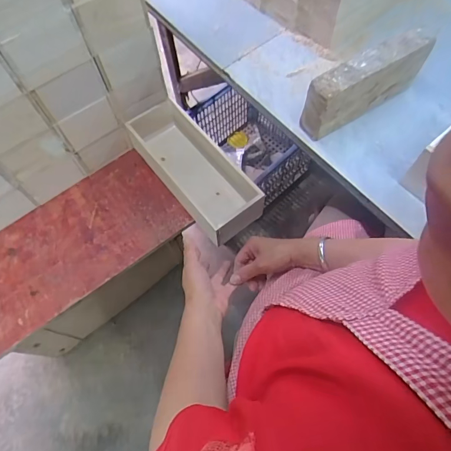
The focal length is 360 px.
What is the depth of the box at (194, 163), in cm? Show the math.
Endpoints: (148, 109), (246, 227)
Real span ~ 34.0 cm
Apparent span = sqrt((246 - 148)**2 + (227 - 109)**2) = 153 px
Distance from the camera = focal length * real span / apparent span = 360 * 34.0 / 153 = 80.0 cm
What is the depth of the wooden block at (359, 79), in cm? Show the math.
Endpoints: (300, 118), (434, 42)
Real span ~ 24.1 cm
Apparent span = sqrt((434 - 300)**2 + (118 - 42)**2) = 154 px
Distance from the camera = focal length * real span / apparent span = 360 * 24.1 / 154 = 56.3 cm
